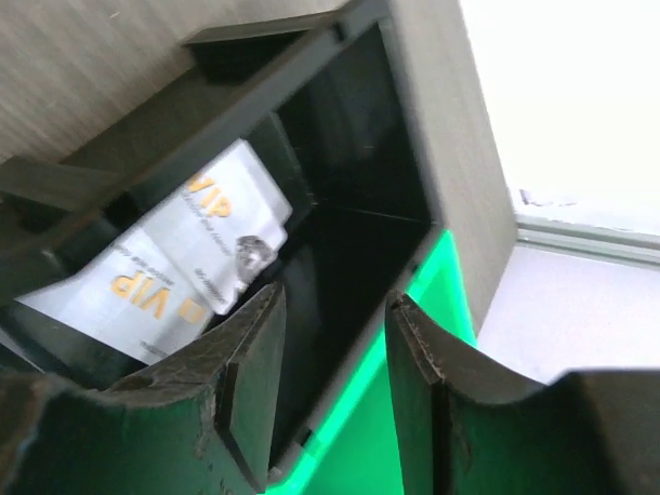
The axial distance from the jaws to the black bin located at (355, 118) is 9 cm.
To line the gripper up with the black bin located at (355, 118), it needs to move 1 cm right.
